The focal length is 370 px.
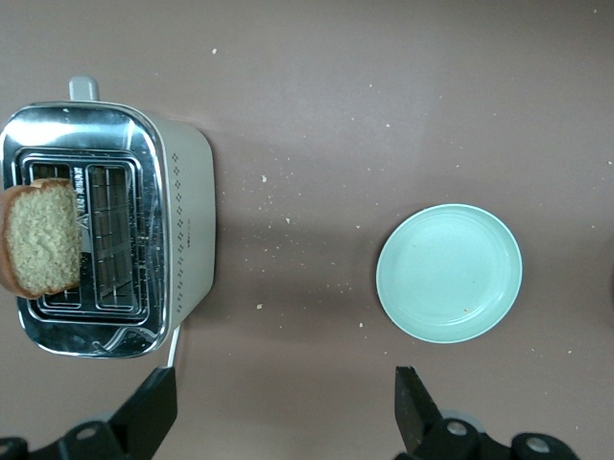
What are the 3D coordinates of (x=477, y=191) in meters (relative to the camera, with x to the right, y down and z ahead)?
(0.229, -0.059, 0.508)

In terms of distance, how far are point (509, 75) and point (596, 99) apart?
0.386 ft

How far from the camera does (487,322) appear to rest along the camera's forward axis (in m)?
0.530

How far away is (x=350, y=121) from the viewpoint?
496 mm

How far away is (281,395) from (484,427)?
0.320 m

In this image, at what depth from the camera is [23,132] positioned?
13.00 inches

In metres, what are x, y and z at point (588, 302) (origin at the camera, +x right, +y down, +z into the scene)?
(0.403, 0.099, 0.533)

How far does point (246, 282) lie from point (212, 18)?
357 mm

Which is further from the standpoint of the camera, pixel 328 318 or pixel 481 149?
pixel 328 318

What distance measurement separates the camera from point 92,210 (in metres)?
0.344

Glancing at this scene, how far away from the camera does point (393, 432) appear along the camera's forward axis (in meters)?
0.582

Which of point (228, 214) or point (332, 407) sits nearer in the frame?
point (228, 214)

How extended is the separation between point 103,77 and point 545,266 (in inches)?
26.19

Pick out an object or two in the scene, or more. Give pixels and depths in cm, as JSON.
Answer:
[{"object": "toaster", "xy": [106, 231], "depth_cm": 35.6}]

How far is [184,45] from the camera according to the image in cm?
48.4

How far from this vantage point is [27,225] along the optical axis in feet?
1.035

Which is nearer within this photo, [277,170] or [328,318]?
[277,170]

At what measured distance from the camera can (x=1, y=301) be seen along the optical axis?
0.558 meters
